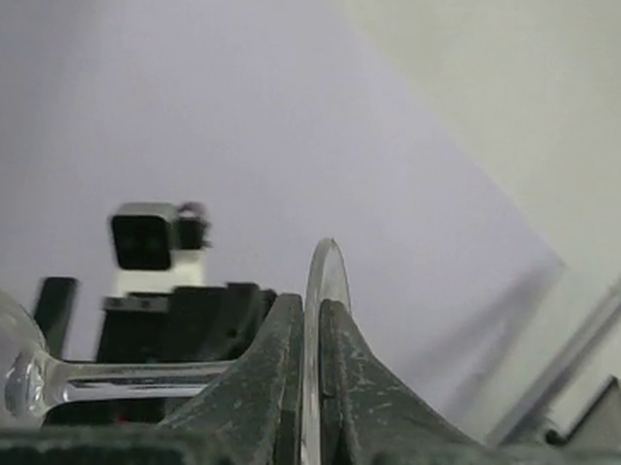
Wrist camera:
Does the camera see the point at column 580, row 166 at a greater distance than the point at column 281, row 241? True or false?

true

Please report the distance between the lens and the point at column 469, row 48.

996 mm

Find out if the point at column 541, row 313 is farther than 2500 mm from the camera
True or false?

false

Let me check the distance from the point at column 421, row 182 to the point at column 541, row 313.

310 mm

How far is the point at column 421, row 182 from where the picture was taken?

992 mm

Compute the depth of the point at column 620, row 281 in camera coordinates.

958 mm

how far is it the point at column 620, row 281 to the point at column 580, row 166

211 mm

